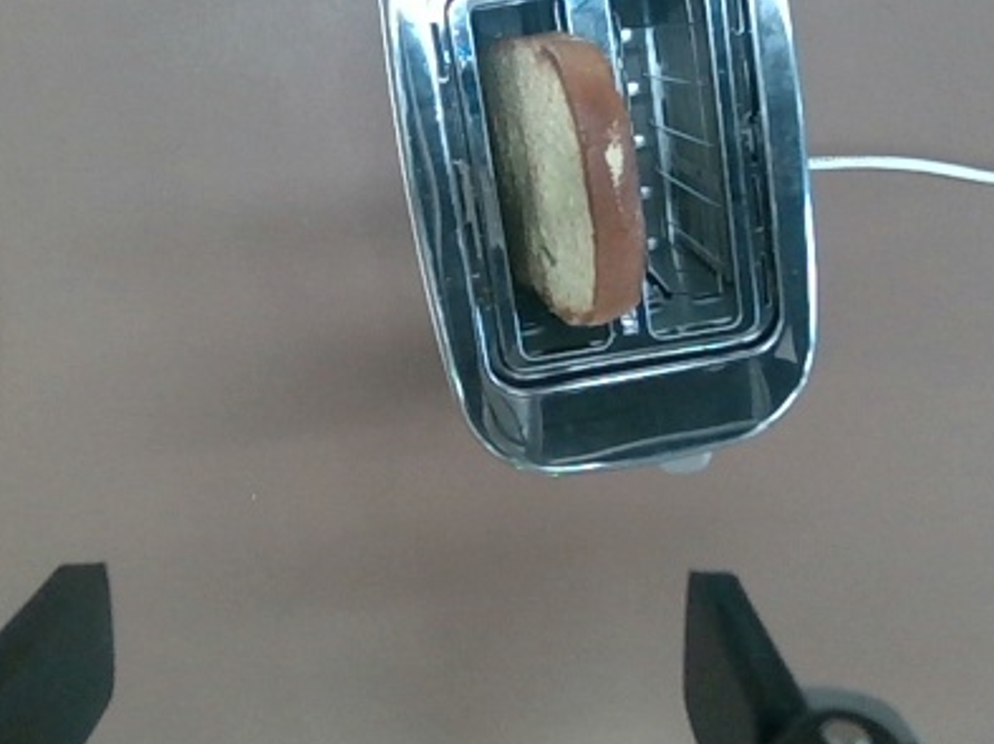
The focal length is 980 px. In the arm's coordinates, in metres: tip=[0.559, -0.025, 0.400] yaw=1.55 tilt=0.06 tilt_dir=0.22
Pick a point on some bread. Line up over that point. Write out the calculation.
Bread: pixel (558, 114)
Going straight down, the gripper lands at: (432, 294)
Offset right in the picture ≈ 0.045 m
Offset up in the picture ≈ 0.071 m
Picture right, in the arm's axes = (cos(yaw), sin(yaw)) = (cos(1.55), sin(1.55)) = (0.021, 1.000)
Picture up, in the arm's axes = (-sin(yaw), cos(yaw)) = (-1.000, 0.021)
Move = offset right × picture right + offset up × picture up = 0.045 × (0.021, 1.000) + 0.071 × (-1.000, 0.021) = (-0.070, 0.046) m
Target = tip + move = (0.559, -0.025) + (-0.070, 0.046) = (0.489, 0.021) m
Distance to move = √((-0.070)² + 0.046²) = 0.084 m
Lined up already (within 0.02 m)? 0.084 ≥ 0.02, so no
